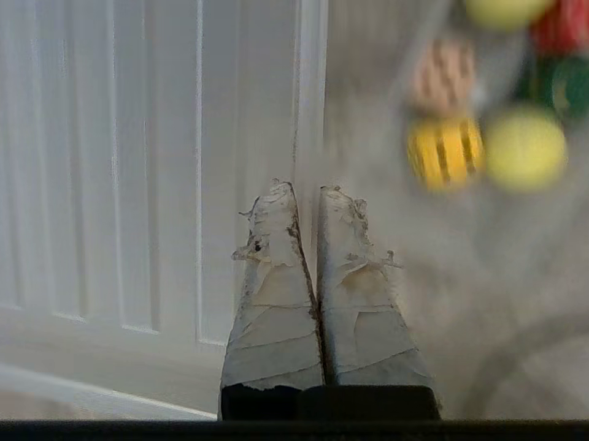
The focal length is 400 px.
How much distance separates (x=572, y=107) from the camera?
13.38 inches

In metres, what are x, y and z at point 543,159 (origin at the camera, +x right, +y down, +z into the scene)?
(0.209, -0.051, 0.344)

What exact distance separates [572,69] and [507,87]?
0.053 m

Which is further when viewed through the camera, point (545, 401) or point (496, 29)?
point (545, 401)

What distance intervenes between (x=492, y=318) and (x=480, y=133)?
0.748 ft

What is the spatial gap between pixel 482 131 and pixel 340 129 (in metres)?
0.124

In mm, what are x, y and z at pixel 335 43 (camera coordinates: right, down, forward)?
(36, -159, 357)

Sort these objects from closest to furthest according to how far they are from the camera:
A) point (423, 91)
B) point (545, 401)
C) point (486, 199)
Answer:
point (423, 91)
point (486, 199)
point (545, 401)

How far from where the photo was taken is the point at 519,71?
371mm

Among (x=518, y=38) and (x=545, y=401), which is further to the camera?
(x=545, y=401)

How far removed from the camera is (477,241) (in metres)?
0.430

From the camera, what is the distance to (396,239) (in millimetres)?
424

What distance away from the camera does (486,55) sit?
36.6 centimetres

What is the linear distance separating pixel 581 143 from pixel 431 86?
19.7 centimetres

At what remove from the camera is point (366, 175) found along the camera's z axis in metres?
0.399

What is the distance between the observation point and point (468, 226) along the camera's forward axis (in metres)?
0.423

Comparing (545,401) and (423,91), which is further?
(545,401)

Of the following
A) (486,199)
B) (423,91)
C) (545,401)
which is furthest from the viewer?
(545,401)

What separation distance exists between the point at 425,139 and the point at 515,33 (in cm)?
13.0

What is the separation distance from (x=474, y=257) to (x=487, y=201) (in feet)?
0.208

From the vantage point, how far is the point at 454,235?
426 millimetres

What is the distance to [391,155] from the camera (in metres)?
0.394

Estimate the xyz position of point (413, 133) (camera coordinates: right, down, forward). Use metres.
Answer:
(0.104, -0.076, 0.356)
